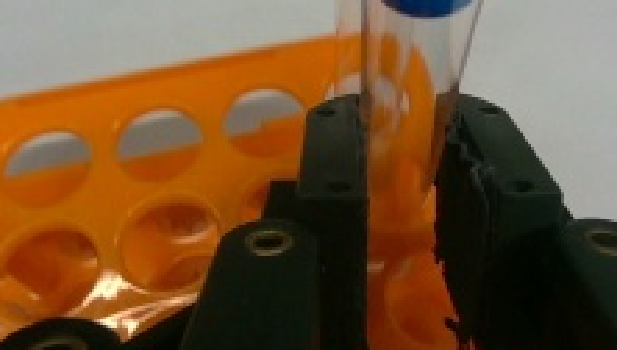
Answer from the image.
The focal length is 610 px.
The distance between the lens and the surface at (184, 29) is 8 inches.
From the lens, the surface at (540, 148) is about 7 inches away.
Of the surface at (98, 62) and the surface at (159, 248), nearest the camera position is the surface at (159, 248).
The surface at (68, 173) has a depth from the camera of 5 inches.
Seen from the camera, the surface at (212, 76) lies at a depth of 5 inches.
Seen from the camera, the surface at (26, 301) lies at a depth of 5 inches.
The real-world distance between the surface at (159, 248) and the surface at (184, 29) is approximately 4 inches.
